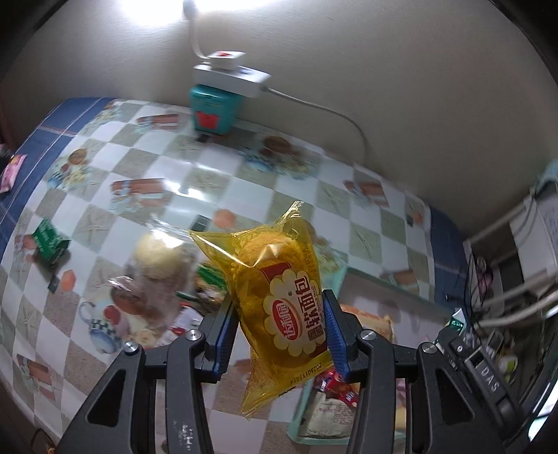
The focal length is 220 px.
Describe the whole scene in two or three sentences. A black gripper holds a packaged item above a table covered with a patterned, checkered cloth. Several small packets and wrapped items lie on the cloth, and a green-edged container with more items sits to the right. A plain wall is behind the table, with a small teal object and a white cable near the back edge.
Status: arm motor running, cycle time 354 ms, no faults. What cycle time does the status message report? 354 ms
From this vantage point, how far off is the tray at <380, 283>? 0.281 m
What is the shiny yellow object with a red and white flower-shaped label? A packaged bread or snack
